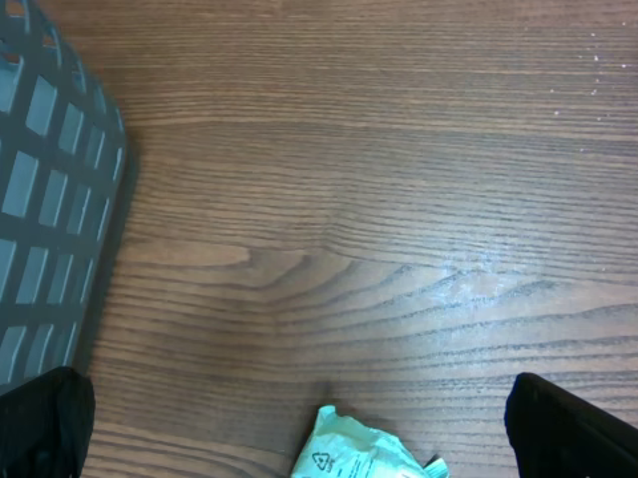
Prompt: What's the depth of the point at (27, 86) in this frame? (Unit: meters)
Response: About 0.167 meters

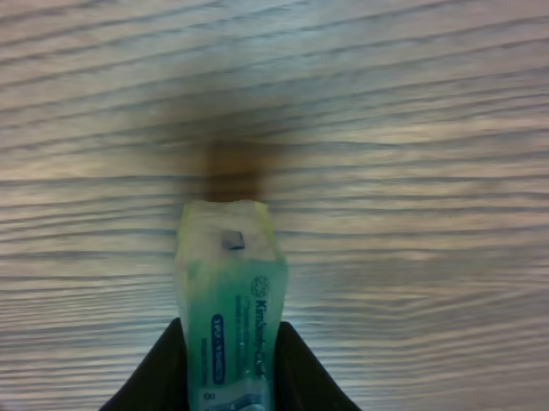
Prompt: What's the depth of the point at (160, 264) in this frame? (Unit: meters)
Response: About 0.149 meters

